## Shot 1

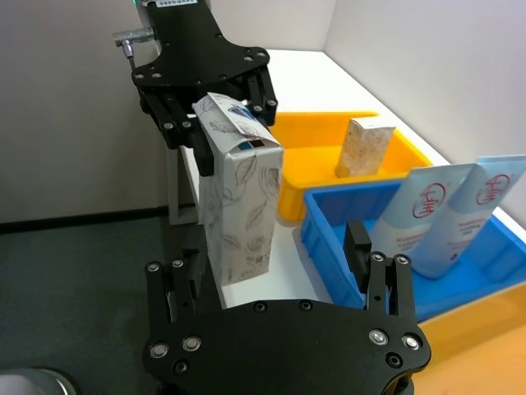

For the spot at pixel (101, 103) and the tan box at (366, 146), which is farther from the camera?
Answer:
the spot at pixel (101, 103)
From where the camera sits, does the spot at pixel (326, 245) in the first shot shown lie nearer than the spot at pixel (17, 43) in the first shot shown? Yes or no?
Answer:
yes
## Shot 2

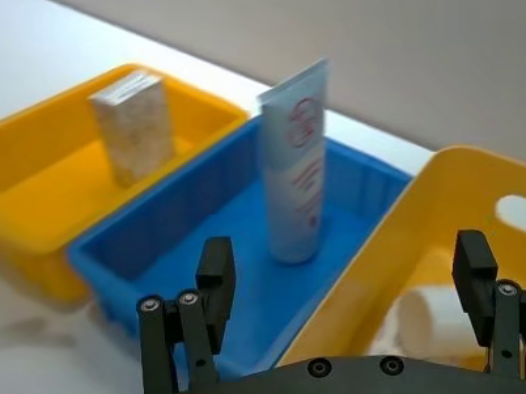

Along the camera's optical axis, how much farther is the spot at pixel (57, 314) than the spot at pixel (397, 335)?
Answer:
about 7.0 centimeters
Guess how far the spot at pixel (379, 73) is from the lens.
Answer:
about 57.2 centimeters
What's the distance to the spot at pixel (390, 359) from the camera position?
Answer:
about 11.8 centimeters
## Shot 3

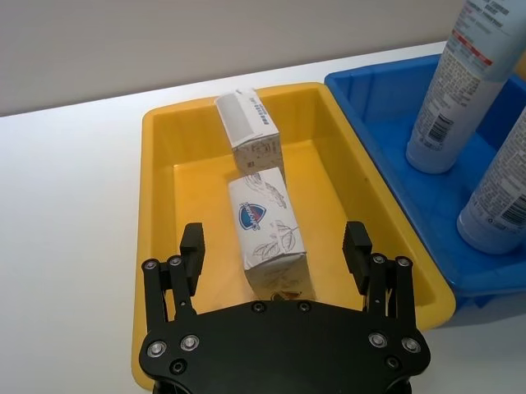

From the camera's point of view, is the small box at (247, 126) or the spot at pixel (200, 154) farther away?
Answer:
the spot at pixel (200, 154)
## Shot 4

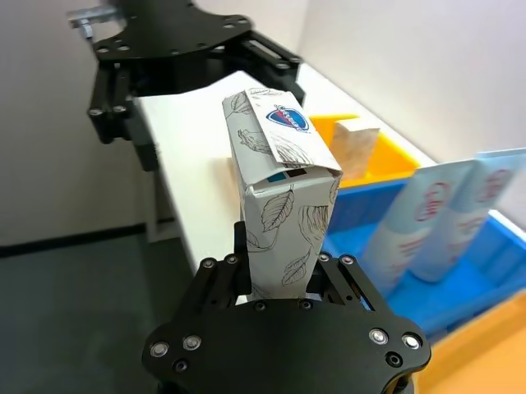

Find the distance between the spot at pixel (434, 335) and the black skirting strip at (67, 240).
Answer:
about 123.6 centimeters
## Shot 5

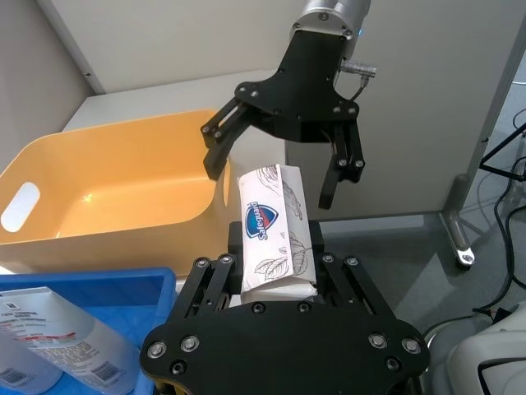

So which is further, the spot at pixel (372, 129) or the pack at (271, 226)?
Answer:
the spot at pixel (372, 129)
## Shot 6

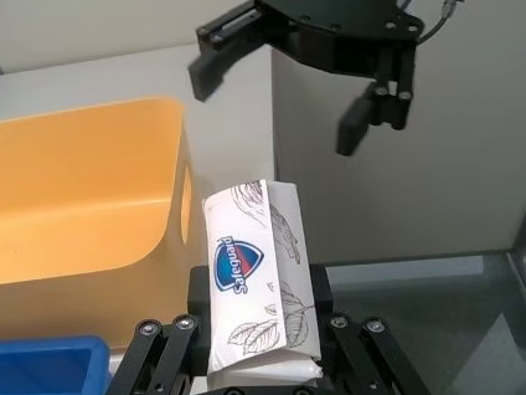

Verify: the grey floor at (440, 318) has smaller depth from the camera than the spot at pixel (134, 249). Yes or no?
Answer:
no
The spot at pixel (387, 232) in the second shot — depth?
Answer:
about 35.3 centimeters
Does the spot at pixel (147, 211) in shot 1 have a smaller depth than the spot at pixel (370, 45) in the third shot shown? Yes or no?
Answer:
no
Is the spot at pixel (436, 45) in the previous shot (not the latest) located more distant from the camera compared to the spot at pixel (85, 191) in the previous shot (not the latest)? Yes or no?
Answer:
yes
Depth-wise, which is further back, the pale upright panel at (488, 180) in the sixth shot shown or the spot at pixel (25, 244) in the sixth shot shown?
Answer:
the pale upright panel at (488, 180) in the sixth shot shown
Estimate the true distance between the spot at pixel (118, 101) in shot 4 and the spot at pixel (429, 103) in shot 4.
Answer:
about 60.0 centimeters
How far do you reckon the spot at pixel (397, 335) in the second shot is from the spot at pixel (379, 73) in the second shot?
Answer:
about 32.2 centimeters
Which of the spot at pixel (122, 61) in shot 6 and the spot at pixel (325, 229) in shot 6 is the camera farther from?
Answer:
the spot at pixel (325, 229) in shot 6
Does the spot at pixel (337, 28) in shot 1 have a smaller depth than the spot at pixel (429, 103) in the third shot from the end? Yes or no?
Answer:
no
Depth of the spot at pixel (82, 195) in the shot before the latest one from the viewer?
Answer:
about 51.2 centimeters
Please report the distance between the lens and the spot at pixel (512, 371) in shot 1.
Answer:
about 32.4 centimeters
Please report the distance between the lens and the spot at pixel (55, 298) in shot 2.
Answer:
about 44.2 centimeters
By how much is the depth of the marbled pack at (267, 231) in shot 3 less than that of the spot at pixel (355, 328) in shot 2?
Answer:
19.7 centimeters
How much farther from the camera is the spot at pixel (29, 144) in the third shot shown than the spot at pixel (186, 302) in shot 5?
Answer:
23.9 centimeters
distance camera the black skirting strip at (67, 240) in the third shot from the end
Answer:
about 116.9 centimeters
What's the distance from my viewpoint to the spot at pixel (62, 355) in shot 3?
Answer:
about 24.8 centimeters
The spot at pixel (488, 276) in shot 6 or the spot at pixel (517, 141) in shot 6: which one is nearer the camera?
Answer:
the spot at pixel (517, 141) in shot 6
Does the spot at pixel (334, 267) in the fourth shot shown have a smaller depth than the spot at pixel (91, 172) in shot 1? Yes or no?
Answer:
yes
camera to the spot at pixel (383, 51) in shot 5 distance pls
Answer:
about 77.0 centimeters
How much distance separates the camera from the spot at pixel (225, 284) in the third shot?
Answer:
about 27.4 centimeters
